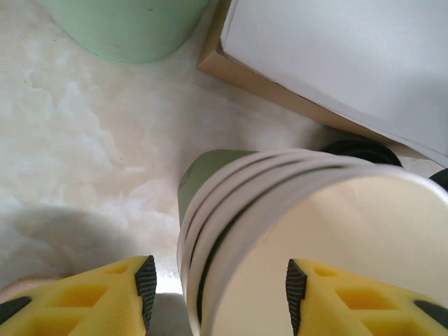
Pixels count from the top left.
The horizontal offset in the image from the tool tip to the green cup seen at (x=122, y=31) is 45 mm to the left.
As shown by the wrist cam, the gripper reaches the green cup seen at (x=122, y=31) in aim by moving up.
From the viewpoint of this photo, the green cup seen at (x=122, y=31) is 122 mm away.
